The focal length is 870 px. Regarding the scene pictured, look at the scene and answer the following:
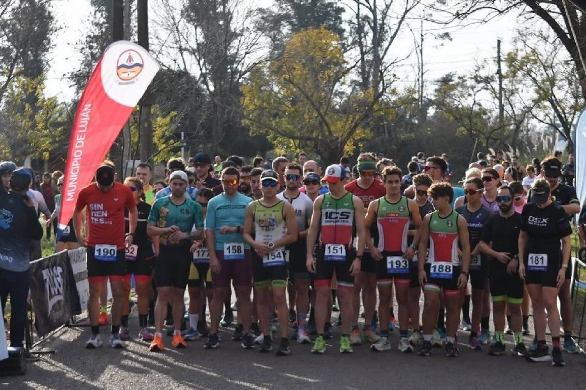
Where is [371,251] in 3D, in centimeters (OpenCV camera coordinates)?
(91, 66, 1005)

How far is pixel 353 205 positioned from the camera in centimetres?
1002

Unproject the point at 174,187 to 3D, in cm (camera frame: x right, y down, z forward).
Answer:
(-141, -9, 1032)

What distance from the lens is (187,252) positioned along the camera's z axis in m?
10.2

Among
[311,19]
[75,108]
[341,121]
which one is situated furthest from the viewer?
[311,19]

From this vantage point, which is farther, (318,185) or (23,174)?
(318,185)

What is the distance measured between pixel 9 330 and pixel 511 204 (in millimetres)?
6273

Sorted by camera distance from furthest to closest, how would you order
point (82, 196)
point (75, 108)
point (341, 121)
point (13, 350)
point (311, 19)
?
point (311, 19)
point (341, 121)
point (75, 108)
point (82, 196)
point (13, 350)

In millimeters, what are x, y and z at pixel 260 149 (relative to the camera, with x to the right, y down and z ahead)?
(-2247, -3164, 59656)

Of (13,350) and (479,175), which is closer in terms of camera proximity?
(13,350)

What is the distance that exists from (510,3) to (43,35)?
17613 millimetres

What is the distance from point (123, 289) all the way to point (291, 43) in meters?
30.9

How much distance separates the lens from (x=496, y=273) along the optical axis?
994cm

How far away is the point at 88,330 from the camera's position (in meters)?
11.4

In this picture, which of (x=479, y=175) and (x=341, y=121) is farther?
(x=341, y=121)

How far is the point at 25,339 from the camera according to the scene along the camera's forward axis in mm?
9836

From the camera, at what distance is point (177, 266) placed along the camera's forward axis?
33.4ft

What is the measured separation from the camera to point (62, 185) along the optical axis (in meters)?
12.2

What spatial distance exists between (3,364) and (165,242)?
2349 millimetres

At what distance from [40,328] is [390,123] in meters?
43.5

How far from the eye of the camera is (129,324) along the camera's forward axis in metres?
12.0

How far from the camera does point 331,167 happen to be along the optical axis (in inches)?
396

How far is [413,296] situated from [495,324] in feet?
3.43
